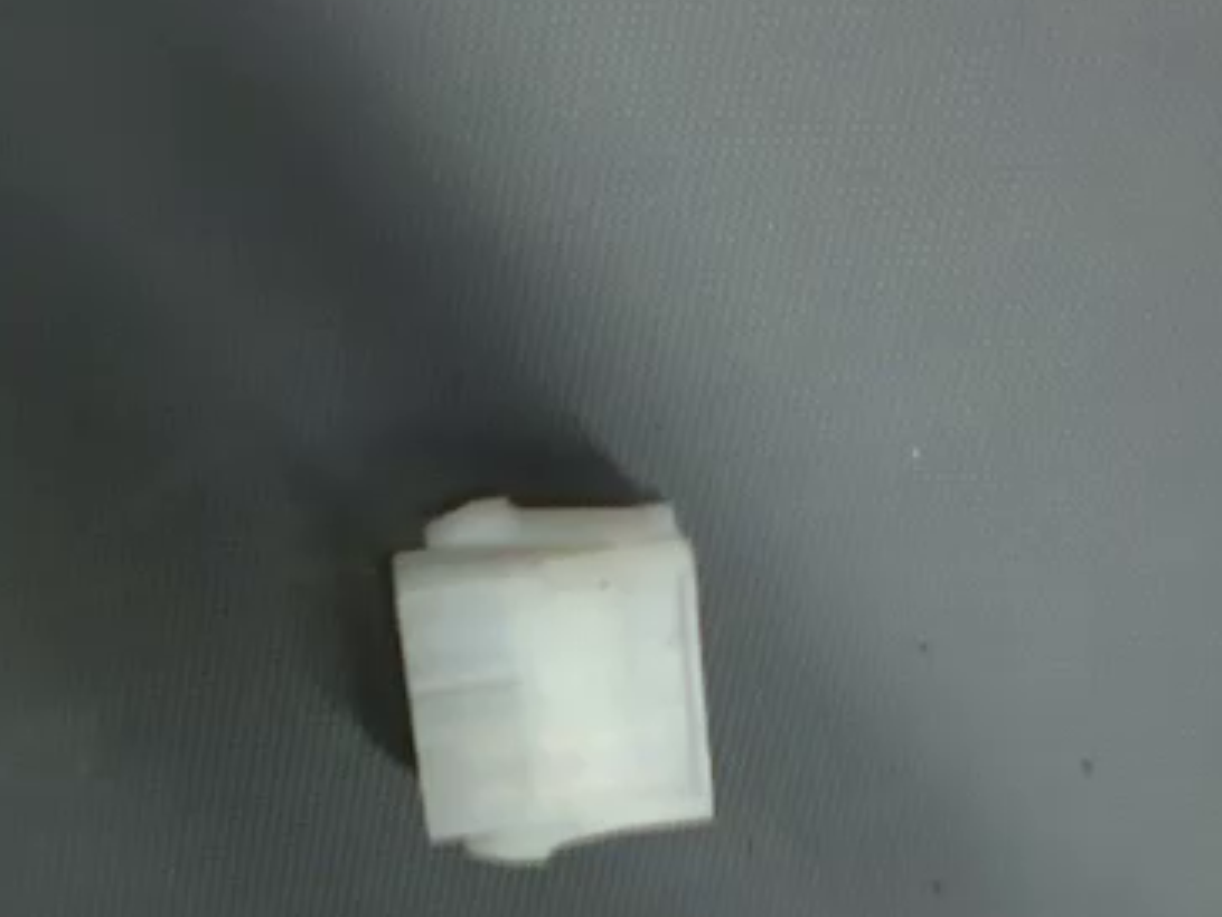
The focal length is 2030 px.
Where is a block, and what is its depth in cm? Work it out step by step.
Pixel: (558, 673)
Edge pixels: (538, 508), (566, 849)
Apparent span = √((566 − 538)² + (849 − 508)²) = 342 px
Real span ≈ 2.8 cm
Depth = focal length × real span ÷ apparent span = 2030 × 2.8 ÷ 342 = 16.6 cm
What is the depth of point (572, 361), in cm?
16.5
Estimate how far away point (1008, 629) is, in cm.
17.8
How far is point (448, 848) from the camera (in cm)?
17.7
